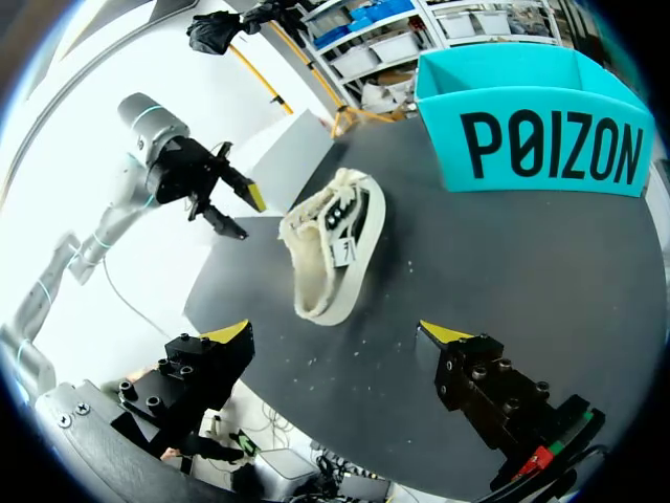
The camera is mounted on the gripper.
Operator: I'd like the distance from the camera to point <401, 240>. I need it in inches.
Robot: Estimated at 12.1 inches.
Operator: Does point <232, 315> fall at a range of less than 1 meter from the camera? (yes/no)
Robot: yes
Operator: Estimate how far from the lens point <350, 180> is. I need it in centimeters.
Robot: Maybe 34.3 centimeters.
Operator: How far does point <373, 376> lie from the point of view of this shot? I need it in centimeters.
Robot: It's roughly 22.4 centimeters from the lens.
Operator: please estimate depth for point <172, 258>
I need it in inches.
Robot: Approximately 50.1 inches.
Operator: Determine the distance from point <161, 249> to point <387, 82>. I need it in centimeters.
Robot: They're about 255.5 centimeters apart.
